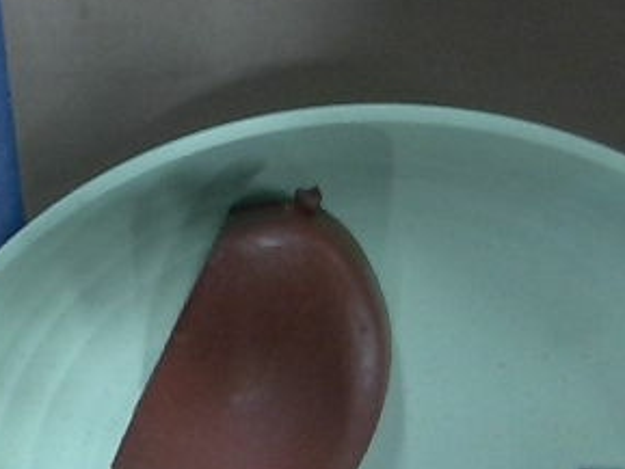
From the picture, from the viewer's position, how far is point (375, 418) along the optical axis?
0.193 metres

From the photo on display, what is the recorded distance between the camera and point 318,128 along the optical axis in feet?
0.627

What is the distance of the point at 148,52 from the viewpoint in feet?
0.667

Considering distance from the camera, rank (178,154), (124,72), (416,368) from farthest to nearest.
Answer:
1. (416,368)
2. (124,72)
3. (178,154)

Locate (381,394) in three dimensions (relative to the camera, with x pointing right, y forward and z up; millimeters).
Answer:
(12, 193, -29)

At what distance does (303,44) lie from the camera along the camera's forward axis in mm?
205

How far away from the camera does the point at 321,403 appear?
0.623 feet

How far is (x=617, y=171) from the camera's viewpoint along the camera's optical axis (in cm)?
18.5

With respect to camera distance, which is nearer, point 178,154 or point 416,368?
point 178,154

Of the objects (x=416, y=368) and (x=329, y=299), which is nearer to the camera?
(x=329, y=299)

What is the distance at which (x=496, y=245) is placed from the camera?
0.691ft

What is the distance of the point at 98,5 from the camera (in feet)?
0.652

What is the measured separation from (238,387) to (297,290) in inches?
0.85

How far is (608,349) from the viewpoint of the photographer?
0.220m

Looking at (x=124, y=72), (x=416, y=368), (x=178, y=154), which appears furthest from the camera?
(x=416, y=368)

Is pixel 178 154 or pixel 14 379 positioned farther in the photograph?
pixel 14 379

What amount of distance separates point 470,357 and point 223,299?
2.54 inches

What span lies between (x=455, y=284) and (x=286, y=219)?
48 mm

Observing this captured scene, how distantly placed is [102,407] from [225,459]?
1.62 inches

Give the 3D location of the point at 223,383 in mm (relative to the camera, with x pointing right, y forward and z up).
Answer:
(-16, 188, -27)

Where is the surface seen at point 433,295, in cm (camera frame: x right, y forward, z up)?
(2.5, 21.8, -1.2)

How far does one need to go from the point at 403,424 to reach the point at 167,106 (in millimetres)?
86

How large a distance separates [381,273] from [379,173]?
23 millimetres
